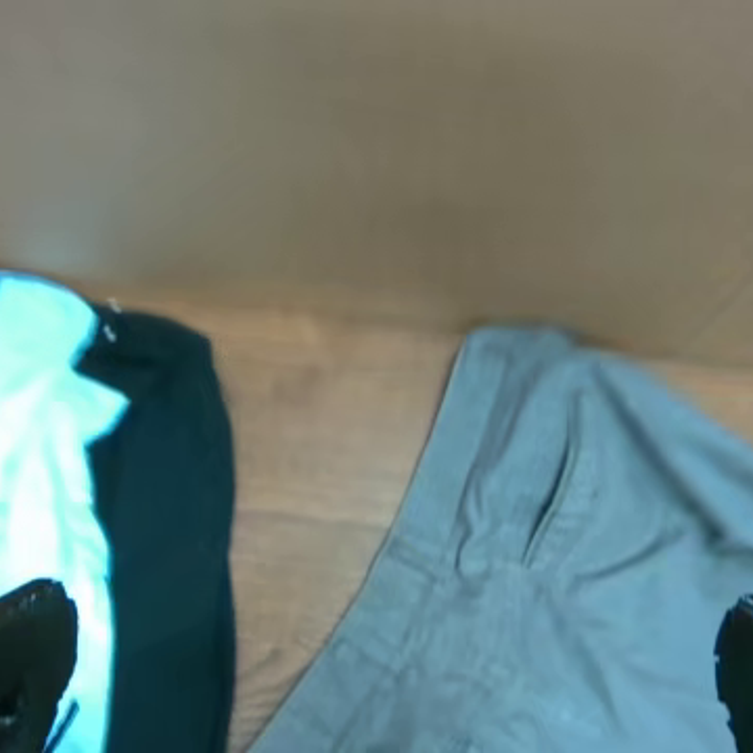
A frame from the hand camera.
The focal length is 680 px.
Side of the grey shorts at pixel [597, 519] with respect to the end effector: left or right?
right
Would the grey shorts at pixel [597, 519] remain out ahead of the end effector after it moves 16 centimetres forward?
yes
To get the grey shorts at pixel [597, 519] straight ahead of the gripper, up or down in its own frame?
down
